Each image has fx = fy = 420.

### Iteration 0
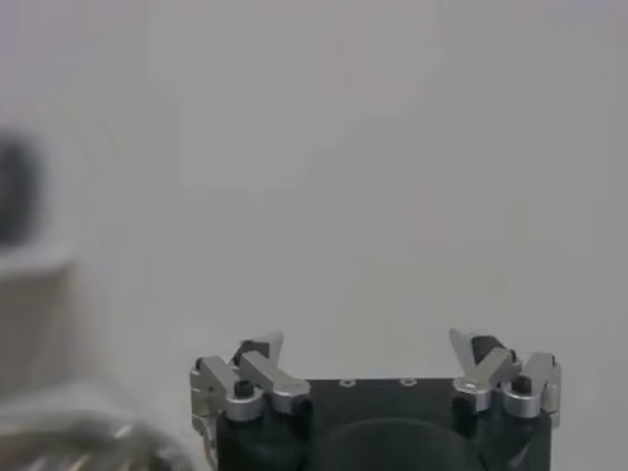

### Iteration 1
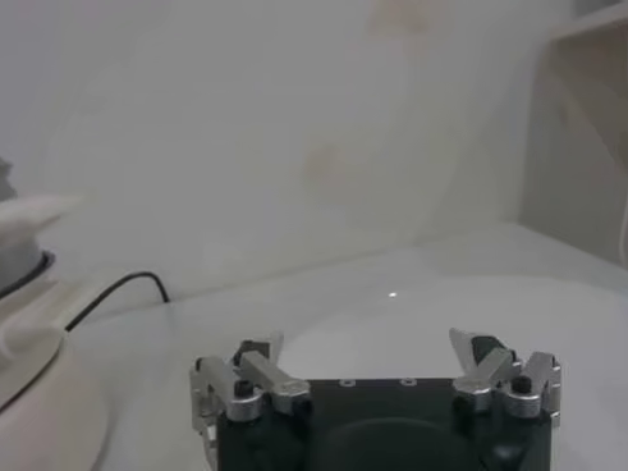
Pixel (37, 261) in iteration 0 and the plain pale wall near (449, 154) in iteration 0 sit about 80.2 centimeters from each other.
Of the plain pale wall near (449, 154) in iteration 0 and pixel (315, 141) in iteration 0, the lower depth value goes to the plain pale wall near (449, 154) in iteration 0.
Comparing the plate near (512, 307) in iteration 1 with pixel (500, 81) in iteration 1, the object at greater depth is pixel (500, 81) in iteration 1.
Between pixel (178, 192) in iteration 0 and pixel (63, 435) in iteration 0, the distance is 36.5 centimeters.
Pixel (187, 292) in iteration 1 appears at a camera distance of 61.9 centimeters.
